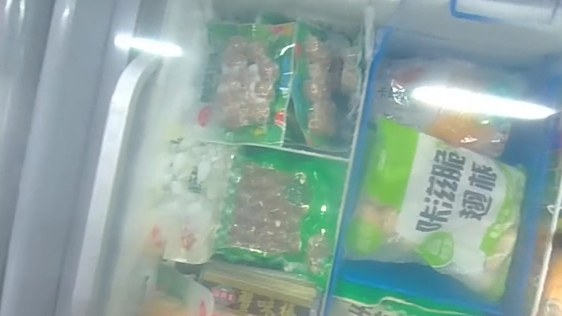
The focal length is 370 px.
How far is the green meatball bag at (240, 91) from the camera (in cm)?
56.4
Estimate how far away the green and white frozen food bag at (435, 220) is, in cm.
54.3
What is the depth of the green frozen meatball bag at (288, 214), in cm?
56.9
